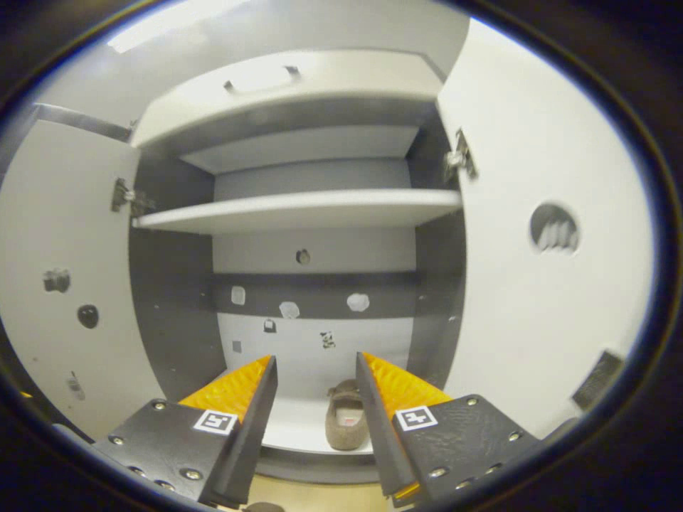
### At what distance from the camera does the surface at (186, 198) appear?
about 40.3 centimetres

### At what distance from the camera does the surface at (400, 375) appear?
about 11.2 centimetres

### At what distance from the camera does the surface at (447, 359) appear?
about 25.8 centimetres

